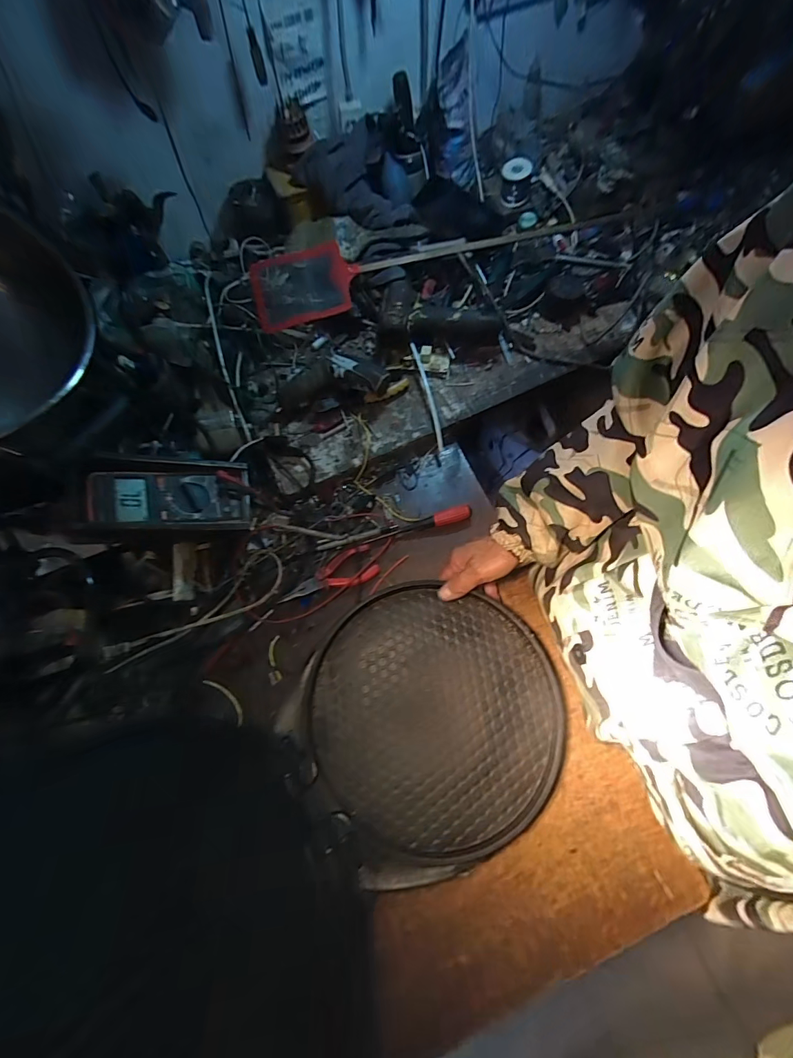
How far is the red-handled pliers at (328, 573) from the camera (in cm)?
56.8
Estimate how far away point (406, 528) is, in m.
0.577
